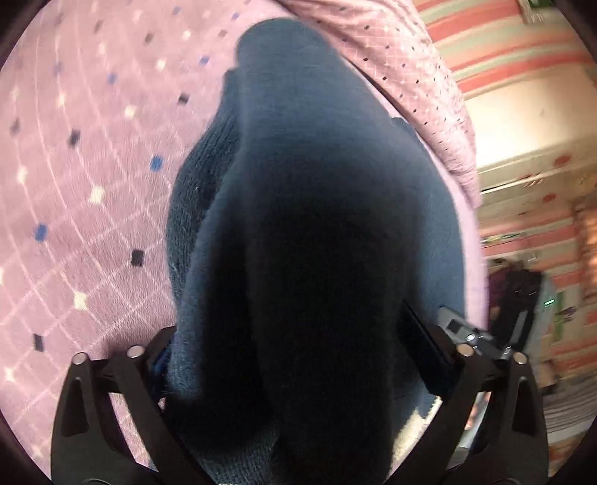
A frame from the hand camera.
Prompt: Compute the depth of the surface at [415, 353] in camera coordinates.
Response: About 83 millimetres.

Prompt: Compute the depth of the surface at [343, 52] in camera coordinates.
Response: About 283 millimetres.

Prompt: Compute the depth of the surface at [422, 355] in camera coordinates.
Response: About 77 millimetres.

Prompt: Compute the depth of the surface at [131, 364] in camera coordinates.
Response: About 53 millimetres.

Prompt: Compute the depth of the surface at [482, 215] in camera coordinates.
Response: About 1906 millimetres.

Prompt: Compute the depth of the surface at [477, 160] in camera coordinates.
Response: About 1128 millimetres.

